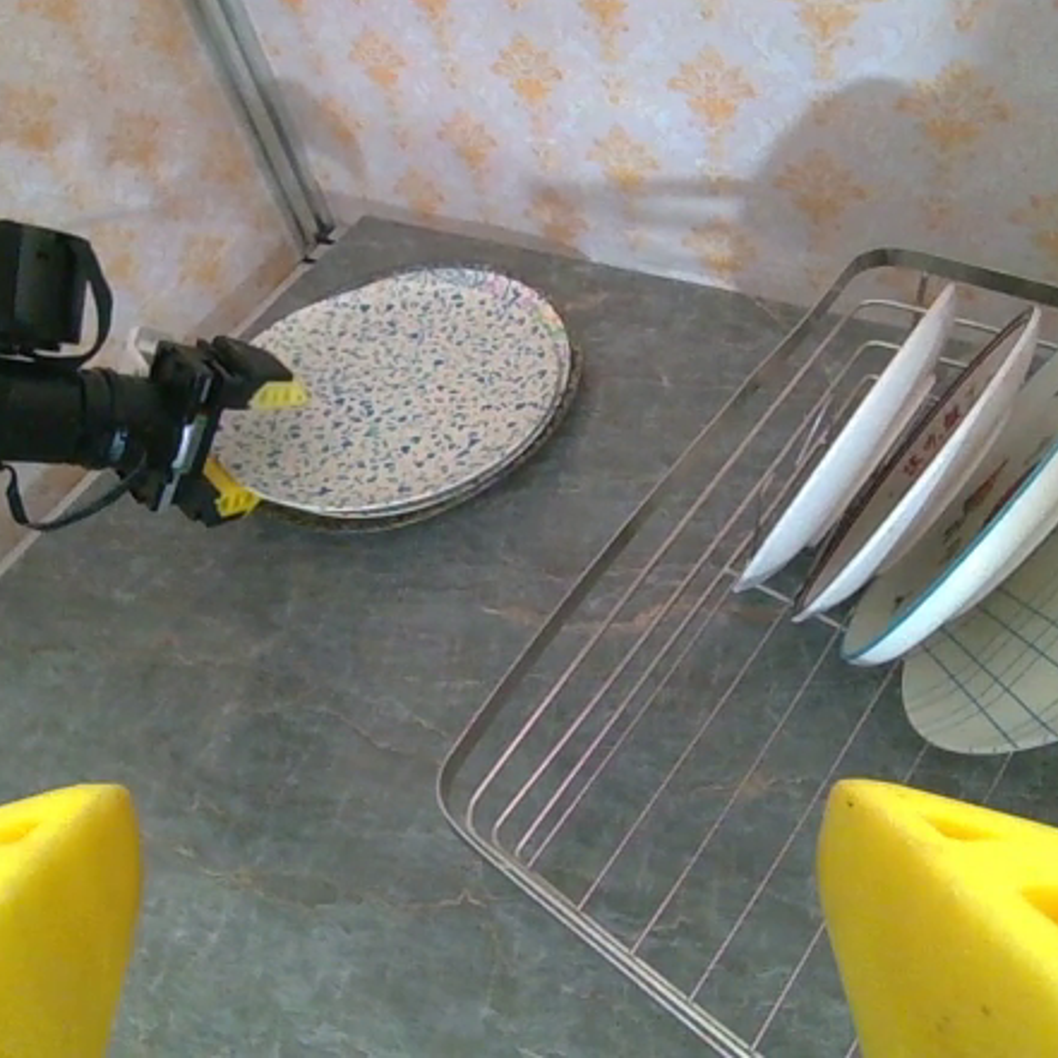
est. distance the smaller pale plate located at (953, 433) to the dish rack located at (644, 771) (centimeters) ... 22.6
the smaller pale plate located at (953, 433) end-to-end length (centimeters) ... 14.8
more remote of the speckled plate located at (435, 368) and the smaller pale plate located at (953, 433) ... speckled plate
